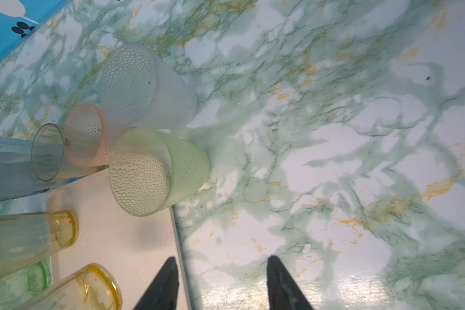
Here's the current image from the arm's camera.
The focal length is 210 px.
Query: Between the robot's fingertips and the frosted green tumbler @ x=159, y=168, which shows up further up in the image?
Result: The frosted green tumbler @ x=159, y=168.
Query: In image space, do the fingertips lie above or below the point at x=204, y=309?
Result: Above.
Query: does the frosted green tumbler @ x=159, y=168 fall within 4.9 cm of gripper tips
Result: No.
